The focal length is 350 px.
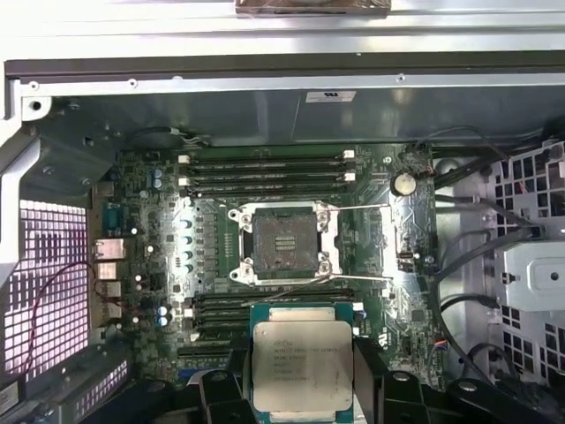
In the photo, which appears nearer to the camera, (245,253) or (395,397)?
(395,397)

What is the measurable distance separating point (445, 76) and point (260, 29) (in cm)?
17.0

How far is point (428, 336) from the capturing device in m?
0.326

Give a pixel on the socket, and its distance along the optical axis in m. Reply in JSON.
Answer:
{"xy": [284, 245], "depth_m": 0.322}

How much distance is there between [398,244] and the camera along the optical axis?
1.075ft

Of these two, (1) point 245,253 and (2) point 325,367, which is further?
(1) point 245,253

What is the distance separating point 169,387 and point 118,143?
0.756 feet

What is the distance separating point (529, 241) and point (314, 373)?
20.2 centimetres

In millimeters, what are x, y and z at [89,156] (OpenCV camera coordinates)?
(-135, -42, 244)

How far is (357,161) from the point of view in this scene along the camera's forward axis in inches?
13.06

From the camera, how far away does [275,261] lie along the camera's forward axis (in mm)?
322

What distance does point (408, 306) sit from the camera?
1.071 feet

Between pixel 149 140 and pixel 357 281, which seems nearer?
pixel 149 140

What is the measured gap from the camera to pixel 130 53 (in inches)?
7.01

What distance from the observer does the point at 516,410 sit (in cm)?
9.5

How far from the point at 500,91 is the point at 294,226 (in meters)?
0.188

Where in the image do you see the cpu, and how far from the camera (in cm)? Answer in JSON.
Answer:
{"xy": [302, 362], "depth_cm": 15.1}

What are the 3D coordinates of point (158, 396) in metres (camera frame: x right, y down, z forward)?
(-0.035, 0.052, 0.100)

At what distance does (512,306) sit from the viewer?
24.6cm
